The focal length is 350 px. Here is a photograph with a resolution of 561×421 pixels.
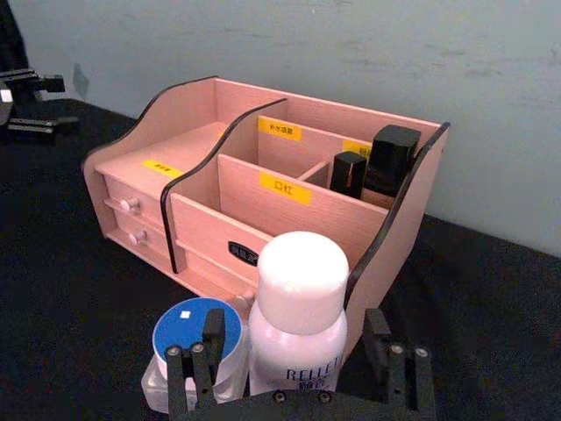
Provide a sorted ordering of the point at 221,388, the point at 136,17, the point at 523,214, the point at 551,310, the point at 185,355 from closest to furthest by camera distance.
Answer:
the point at 185,355, the point at 221,388, the point at 551,310, the point at 523,214, the point at 136,17

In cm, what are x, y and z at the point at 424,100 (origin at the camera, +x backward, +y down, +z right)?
(-38.3, -12.3, 16.3)

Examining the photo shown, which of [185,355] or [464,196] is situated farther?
[464,196]

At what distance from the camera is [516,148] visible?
353mm

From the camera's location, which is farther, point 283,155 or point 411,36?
point 411,36

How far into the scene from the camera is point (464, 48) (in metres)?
0.341

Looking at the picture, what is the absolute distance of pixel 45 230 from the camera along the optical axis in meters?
0.378

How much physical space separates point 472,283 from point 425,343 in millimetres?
95

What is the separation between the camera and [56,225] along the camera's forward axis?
1.266 feet

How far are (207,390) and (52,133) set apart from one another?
1.049ft

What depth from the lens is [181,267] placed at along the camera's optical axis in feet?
1.043

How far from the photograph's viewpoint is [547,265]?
1.141 ft

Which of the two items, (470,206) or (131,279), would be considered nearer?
(131,279)

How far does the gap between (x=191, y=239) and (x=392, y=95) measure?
0.283m

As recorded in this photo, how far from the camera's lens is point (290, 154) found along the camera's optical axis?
13.17 inches

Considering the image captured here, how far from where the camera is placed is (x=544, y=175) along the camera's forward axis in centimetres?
35.0

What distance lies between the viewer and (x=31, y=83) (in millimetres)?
371

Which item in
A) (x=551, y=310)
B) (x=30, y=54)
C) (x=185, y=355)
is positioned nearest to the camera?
(x=185, y=355)

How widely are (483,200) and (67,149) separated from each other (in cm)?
60.9

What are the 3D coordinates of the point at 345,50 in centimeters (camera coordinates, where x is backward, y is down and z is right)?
(-40.8, -19.0, 8.0)

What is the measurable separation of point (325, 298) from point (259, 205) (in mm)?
186

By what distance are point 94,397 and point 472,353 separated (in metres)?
0.273

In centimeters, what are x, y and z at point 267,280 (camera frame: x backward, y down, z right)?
(-12.6, 2.5, -0.4)
